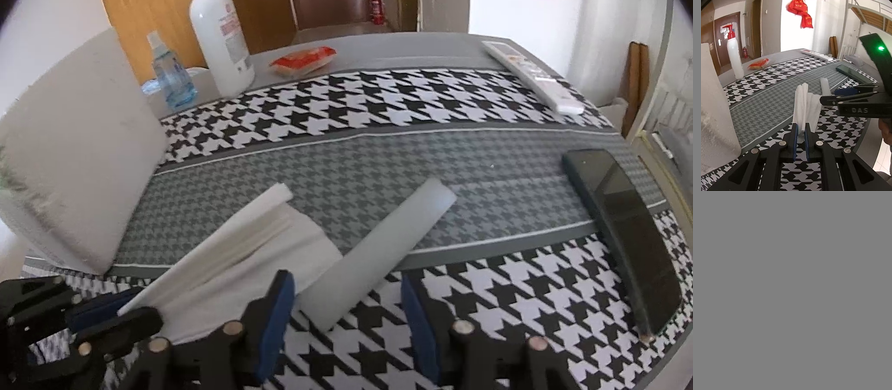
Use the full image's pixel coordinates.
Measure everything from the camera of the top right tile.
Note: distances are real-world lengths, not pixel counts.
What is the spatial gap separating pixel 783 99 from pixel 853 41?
7.632ft

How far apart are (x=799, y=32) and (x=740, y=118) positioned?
5.086 feet

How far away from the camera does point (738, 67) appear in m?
0.239

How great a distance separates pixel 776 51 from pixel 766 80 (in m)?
1.312

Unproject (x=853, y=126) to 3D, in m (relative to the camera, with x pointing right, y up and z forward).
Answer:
(0.114, -0.060, 0.147)

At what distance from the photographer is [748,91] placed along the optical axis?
219mm

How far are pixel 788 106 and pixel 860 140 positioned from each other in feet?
0.528

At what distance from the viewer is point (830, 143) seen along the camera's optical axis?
0.411 ft

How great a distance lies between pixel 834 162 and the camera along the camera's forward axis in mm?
47

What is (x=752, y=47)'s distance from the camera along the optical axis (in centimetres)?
218.2

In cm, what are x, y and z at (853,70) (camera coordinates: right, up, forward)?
(24.5, 11.5, 32.8)

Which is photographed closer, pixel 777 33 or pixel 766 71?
pixel 766 71

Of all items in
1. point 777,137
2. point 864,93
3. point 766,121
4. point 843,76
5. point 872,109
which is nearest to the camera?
point 872,109

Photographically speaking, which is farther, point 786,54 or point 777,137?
point 786,54

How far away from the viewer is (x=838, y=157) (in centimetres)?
5.5

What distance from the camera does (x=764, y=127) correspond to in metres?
0.145

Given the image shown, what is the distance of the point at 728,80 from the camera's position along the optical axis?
26.8 centimetres
